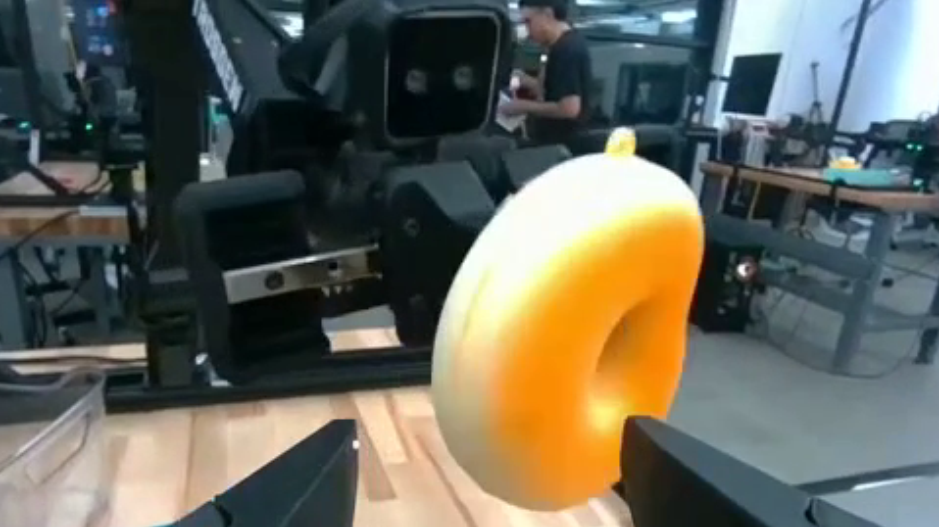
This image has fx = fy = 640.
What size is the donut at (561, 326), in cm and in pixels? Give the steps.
Real span ≈ 8.5 cm
Edge pixels: (516, 503), (619, 135)
Apparent span = sqrt((619 - 516)^2 + (503 - 135)^2) = 382 px
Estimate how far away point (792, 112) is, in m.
3.919
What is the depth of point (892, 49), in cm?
355.6
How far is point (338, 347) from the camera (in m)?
0.799
